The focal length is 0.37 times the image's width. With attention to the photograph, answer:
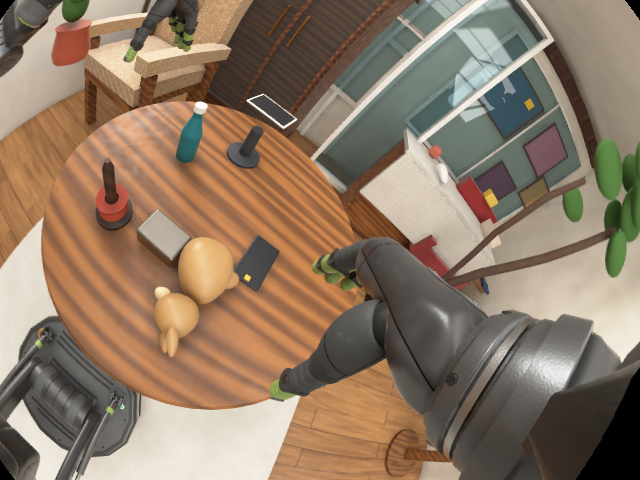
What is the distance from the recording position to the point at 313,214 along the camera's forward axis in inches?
28.82

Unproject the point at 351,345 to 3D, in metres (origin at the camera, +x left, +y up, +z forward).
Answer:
(-0.014, -0.045, 0.093)

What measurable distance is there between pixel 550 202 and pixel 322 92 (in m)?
2.771

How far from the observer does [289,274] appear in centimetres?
57.6

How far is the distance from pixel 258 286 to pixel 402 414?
5.762 ft

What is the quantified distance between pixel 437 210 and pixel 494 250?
1.449 metres

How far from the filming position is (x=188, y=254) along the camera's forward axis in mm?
364

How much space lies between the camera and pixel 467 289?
7.457 feet

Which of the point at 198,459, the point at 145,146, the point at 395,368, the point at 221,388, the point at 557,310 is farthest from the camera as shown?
the point at 557,310

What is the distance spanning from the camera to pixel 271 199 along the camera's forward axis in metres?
0.653

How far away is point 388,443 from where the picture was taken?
1.207 m

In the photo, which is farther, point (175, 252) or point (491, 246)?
point (491, 246)

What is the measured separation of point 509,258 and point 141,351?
2.926 m

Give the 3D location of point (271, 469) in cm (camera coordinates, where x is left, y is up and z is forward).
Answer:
(24.4, -115.4, 75.4)

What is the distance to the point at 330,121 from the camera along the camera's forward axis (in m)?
2.156

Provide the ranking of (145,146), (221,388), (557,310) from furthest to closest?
(557,310)
(145,146)
(221,388)

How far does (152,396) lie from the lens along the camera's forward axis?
0.269 metres

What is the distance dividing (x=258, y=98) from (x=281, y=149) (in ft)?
0.848

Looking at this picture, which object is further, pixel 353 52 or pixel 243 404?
pixel 353 52

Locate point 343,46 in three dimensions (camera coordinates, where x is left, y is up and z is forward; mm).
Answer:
(-143, 1174, 1075)

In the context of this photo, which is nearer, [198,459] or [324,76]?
[198,459]

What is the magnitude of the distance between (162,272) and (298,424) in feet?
3.724

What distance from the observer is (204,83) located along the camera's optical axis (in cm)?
108.8
